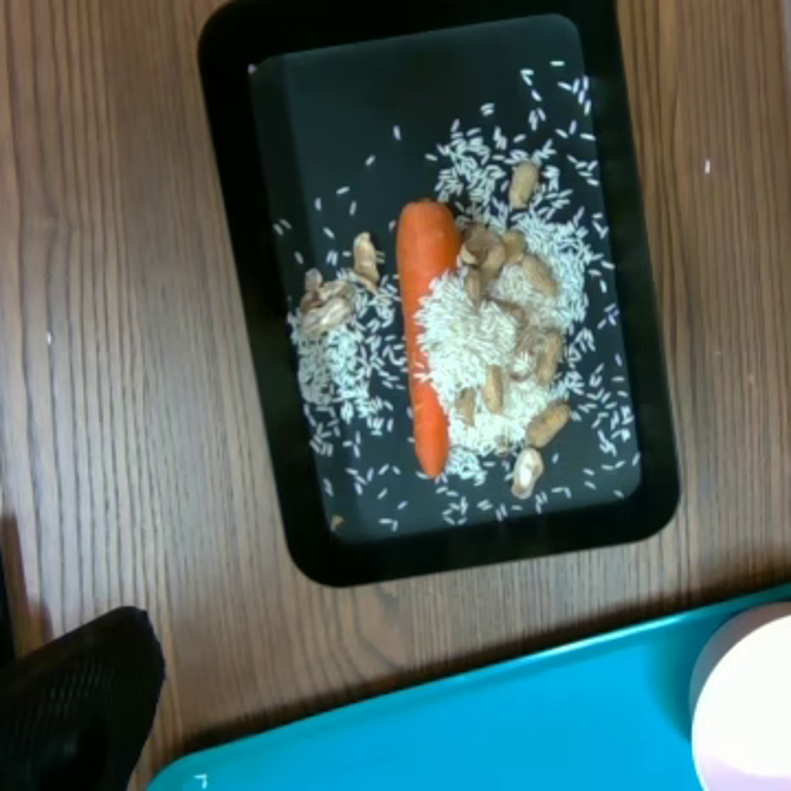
**Is the teal tray at column 565, row 717 situated within 200mm of the tips of the gripper's fingers, straight-line?**
no

**Quick question: does the black tray at column 306, row 110 need to move left to line up with the motionless gripper?**
no

**Direction in the image for moving the teal tray at column 565, row 717 to the black tray at column 306, row 110? Answer up or down.**
up

